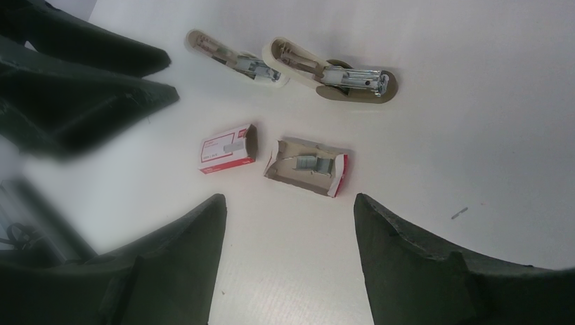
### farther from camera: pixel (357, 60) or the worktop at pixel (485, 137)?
Pixel (357, 60).

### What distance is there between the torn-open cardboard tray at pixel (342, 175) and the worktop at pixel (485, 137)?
104 mm.

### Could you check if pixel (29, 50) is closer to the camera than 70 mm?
No.

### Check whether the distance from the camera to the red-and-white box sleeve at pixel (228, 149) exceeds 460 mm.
No.

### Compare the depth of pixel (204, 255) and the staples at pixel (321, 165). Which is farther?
The staples at pixel (321, 165).

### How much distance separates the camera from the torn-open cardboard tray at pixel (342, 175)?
244 mm.

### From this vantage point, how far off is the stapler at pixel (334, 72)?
257 mm.

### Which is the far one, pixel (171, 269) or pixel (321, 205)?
Pixel (321, 205).

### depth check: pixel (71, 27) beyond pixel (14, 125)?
Yes.

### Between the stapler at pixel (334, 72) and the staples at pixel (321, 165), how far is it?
80 mm.

